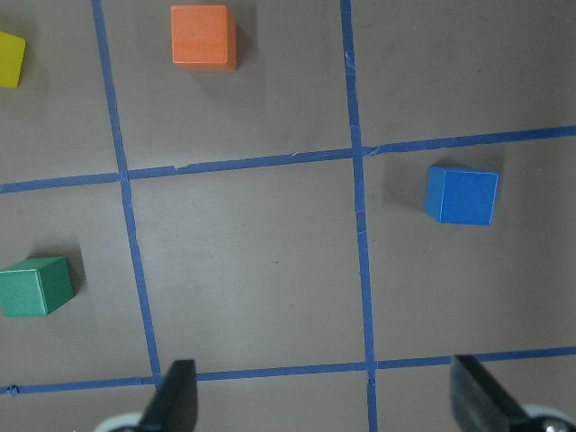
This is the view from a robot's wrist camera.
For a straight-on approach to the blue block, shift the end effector 14 centimetres to the right and 5 centimetres up.
